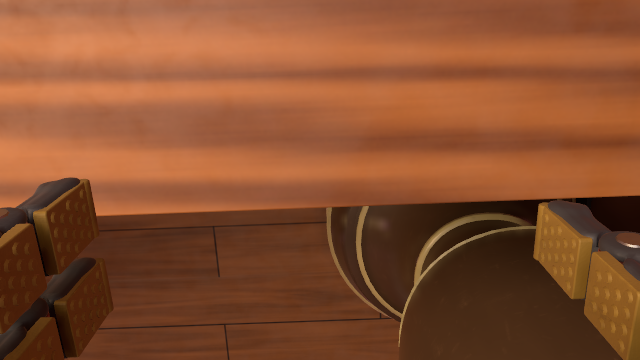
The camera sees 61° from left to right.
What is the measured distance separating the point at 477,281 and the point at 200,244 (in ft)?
2.84

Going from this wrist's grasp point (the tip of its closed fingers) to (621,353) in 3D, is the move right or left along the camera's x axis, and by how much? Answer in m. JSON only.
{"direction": "right", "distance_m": 0.068}

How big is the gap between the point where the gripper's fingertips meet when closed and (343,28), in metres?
0.24

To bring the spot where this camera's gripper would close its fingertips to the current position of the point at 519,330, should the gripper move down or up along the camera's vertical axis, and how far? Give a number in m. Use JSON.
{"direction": "down", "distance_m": 0.129}

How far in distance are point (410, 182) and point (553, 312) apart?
0.24m

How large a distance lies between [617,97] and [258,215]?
100.9 centimetres

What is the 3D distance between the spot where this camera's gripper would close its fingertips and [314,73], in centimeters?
23.7

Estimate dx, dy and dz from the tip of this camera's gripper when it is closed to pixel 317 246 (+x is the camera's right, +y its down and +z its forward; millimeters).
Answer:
(-6, 147, 1183)

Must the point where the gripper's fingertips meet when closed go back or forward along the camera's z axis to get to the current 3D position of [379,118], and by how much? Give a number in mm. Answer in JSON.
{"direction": "forward", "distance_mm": 229}

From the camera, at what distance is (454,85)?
0.39 m

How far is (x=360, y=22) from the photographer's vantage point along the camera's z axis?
1.228 feet

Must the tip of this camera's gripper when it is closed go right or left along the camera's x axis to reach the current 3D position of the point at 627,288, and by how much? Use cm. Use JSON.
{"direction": "right", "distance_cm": 6.7}

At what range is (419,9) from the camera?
372mm

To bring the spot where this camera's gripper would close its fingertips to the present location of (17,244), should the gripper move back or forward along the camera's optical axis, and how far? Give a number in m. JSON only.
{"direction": "back", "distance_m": 0.045}

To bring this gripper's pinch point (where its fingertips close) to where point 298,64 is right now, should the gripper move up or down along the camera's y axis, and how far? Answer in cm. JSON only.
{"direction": "up", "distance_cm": 9.9}

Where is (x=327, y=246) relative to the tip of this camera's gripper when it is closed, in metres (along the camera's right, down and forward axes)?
(0.019, 0.147, 1.184)

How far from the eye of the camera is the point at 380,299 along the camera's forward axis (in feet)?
3.80

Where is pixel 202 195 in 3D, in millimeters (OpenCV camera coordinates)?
(-90, 12, 416)

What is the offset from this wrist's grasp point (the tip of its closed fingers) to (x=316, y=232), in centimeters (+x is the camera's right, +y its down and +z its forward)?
(-0.8, 11.1, 117.1)

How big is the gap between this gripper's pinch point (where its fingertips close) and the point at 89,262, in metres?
0.07
